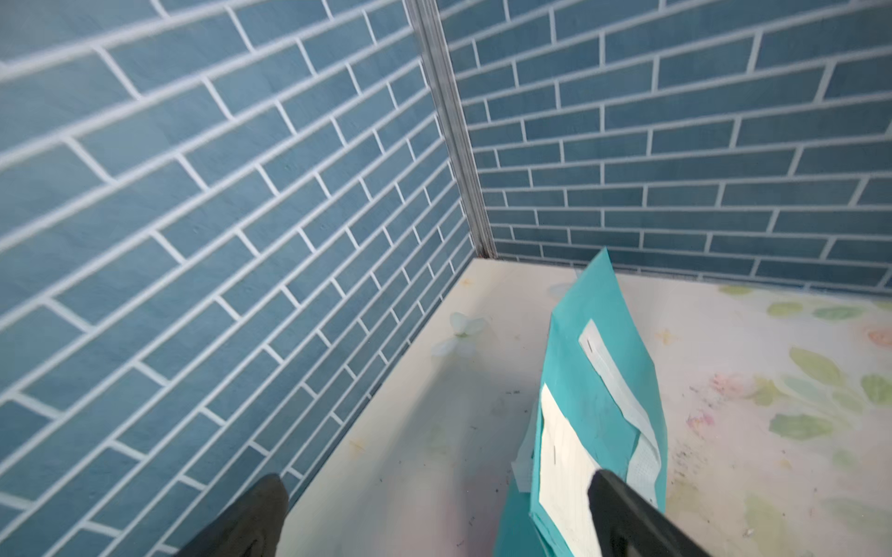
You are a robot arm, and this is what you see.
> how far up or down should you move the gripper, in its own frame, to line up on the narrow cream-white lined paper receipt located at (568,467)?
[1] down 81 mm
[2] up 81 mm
[1]
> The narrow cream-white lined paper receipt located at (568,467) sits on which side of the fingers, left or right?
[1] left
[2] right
[2]
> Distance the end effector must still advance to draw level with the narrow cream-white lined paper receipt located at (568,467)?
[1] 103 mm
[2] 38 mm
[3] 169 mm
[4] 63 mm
[4]
